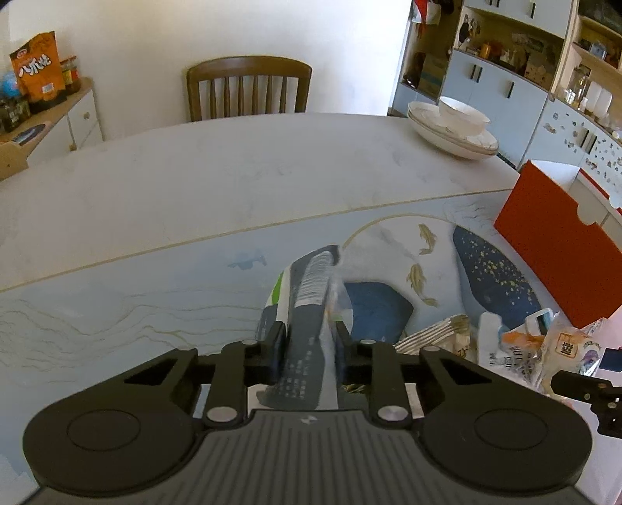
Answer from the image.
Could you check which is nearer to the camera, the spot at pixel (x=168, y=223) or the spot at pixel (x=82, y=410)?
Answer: The spot at pixel (x=82, y=410).
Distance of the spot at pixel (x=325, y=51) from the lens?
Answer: 38.4in.
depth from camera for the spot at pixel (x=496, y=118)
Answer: 68.3in.
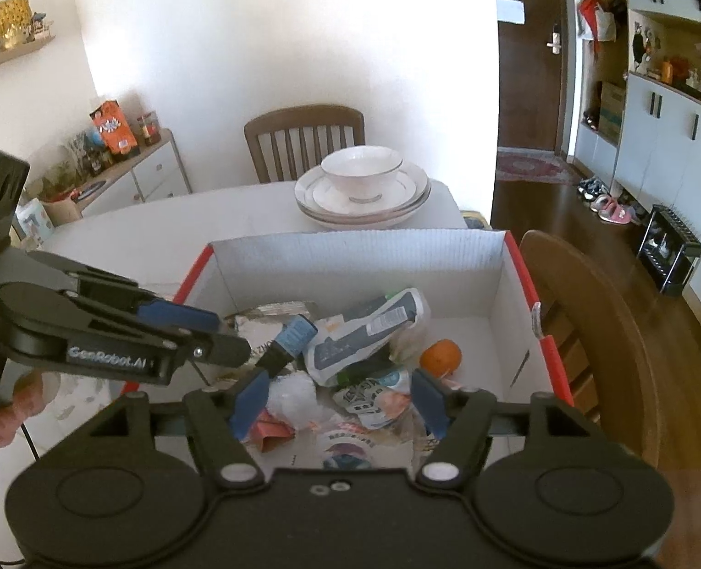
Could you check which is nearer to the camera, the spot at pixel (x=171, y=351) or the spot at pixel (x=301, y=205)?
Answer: The spot at pixel (x=171, y=351).
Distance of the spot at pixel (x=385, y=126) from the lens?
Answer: 46.0in.
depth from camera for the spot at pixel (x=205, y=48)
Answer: 38.2in.
